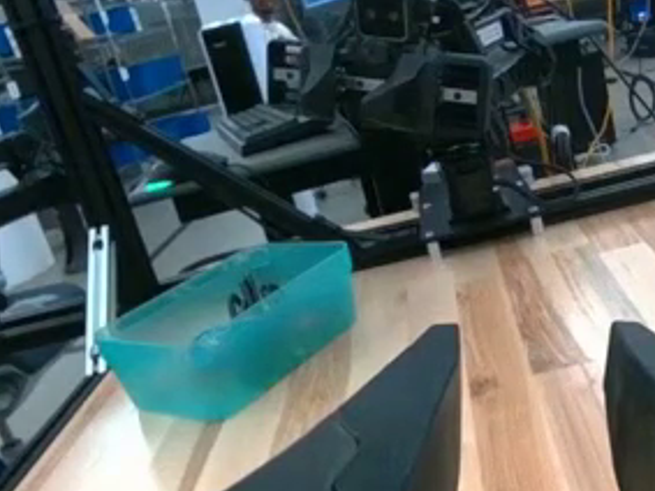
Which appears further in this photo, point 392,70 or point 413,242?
point 413,242

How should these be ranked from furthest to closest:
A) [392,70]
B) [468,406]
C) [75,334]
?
[75,334] → [392,70] → [468,406]

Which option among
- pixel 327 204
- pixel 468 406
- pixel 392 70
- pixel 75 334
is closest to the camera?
pixel 468 406

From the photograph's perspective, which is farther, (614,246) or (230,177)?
(230,177)

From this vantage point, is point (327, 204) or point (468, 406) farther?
point (327, 204)

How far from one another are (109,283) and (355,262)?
236mm

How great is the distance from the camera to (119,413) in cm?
62.5

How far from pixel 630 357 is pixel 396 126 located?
49.2cm

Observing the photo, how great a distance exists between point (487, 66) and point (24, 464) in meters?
0.454

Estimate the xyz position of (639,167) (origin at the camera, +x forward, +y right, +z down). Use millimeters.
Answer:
(786, 350, -87)

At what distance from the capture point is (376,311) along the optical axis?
0.658m

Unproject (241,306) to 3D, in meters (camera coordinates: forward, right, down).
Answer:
(0.679, -0.071, 0.053)

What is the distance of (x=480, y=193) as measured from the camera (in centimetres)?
74.4

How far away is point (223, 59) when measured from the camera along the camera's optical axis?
1.828 metres

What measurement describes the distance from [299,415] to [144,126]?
14.39 inches

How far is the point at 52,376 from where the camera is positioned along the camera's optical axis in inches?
32.72

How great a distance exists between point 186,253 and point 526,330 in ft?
1.813

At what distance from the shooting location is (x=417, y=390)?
81mm

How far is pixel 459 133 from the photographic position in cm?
58.9

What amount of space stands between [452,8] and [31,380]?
0.586m

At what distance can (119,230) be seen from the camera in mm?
790

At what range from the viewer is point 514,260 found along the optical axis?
0.677 metres

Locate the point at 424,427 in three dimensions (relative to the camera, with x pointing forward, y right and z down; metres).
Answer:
(0.072, 0.010, 0.018)
